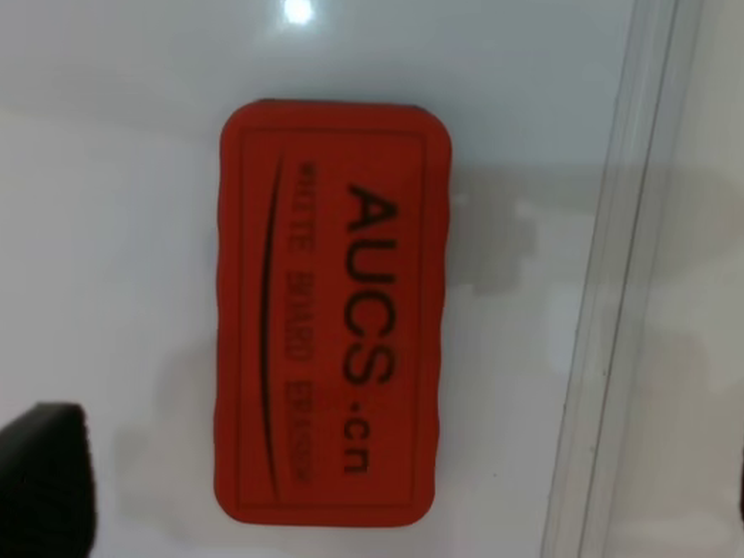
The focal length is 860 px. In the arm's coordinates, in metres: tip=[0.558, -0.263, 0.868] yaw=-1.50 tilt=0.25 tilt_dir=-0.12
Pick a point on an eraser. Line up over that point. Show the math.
Eraser: at (330, 308)
Going straight down, the gripper lands at: (369, 275)
Error right in the image: about -0.011 m
Error up in the image: about -0.008 m
Image right, in the arm's axes = (cos(yaw), sin(yaw)) = (cos(-1.50), sin(-1.50)) = (0.071, -0.997)
Image up, in the arm's axes = (-sin(yaw), cos(yaw)) = (0.997, 0.071)
Move = error right * image right + error up * image up = -0.011 * (0.071, -0.997) + (-0.008) * (0.997, 0.071) = (-0.009, 0.010) m
Goal = tip + move = (0.558, -0.263) + (-0.009, 0.010) = (0.549, -0.253) m
Length of the move = sqrt((-0.009)^2 + 0.010^2) = 0.013 m
Lined up to begin with (within 0.02 m)? 0.013 < 0.02, so yes
